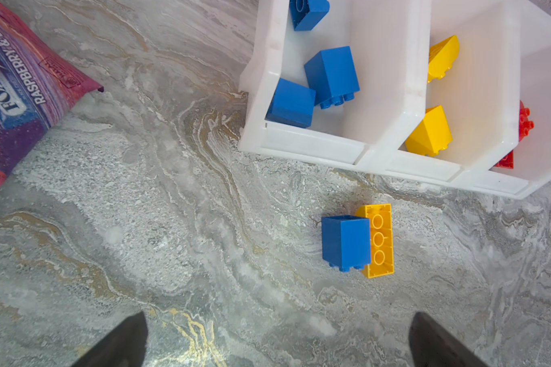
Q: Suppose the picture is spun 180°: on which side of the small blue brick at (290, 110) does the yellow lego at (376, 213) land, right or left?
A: left
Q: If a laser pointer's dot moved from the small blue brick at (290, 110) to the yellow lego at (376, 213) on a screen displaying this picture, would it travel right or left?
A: right
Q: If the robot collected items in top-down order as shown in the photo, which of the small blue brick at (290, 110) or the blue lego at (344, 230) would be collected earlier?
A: the small blue brick
